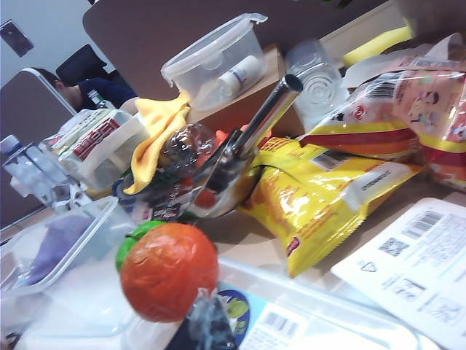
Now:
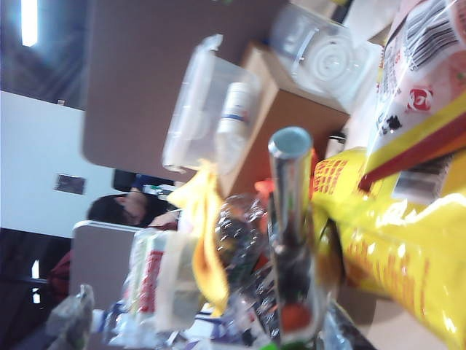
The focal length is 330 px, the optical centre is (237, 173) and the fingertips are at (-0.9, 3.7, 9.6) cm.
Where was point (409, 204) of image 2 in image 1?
[316, 167]
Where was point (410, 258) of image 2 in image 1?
[299, 188]
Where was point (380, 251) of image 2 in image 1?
[285, 182]
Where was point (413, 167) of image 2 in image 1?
[330, 150]
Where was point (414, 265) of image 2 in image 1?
[299, 192]
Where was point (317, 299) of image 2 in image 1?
[223, 198]
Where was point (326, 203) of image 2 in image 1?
[265, 156]
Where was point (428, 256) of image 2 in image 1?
[309, 190]
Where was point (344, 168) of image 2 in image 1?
[289, 143]
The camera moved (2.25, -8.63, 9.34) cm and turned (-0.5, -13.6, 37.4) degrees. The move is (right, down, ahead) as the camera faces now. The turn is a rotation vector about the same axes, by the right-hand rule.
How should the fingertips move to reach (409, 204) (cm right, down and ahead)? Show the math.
Same point in image 1: (316, 167)
Lens distortion: small
Without the rotation = (316, 167) rotated by (0.5, 13.6, -37.4) degrees = (376, 87)
Parallax in y = 87 - 204 = -117 px
Pixels from centre = 87 - 173 = -86 px
Depth = (focal length * move down - pixels from centre * move ahead) / parallax = (330 * (-8.63) - (-86) * 9.34) / (-117) = (-2847.9 - (-803.24)) / (-117) = -2044.66 / (-117) = 17.5 cm
Right of the camera = (x - centre x) * depth / focal length = (409 - 237) * 17.5 / 330 = 9.1 cm
Down from the camera = (y - centre y) * depth / focal length = (204 - 173) * 17.5 / 330 = 1.6 cm
From the fingertips = (right, down, depth) - fingertips = (9.1, 1.6, 17.5) - (-0.9, 3.7, 9.6) = (10.0, -2.1, 7.9) cm
Between the fingers? no
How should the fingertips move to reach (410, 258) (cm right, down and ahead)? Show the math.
Same point in image 1: (299, 188)
Lens distortion: small
Without the rotation = (299, 188) rotated by (0.5, 13.6, -37.4) degrees = (375, 116)
Parallax in y = 116 - 258 = -142 px
Pixels from centre = 116 - 173 = -57 px
Depth = (focal length * move down - pixels from centre * move ahead) / parallax = (330 * (-8.63) - (-57) * 9.34) / (-142) = (-2847.9 - (-532.38)) / (-142) = -2315.52 / (-142) = 16.3 cm
Right of the camera = (x - centre x) * depth / focal length = (410 - 237) * 16.3 / 330 = 8.5 cm
Down from the camera = (y - centre y) * depth / focal length = (258 - 173) * 16.3 / 330 = 4.2 cm
From the fingertips = (right, down, depth) - fingertips = (8.5, 4.2, 16.3) - (-0.9, 3.7, 9.6) = (9.4, 0.5, 6.7) cm
Between the fingers? no
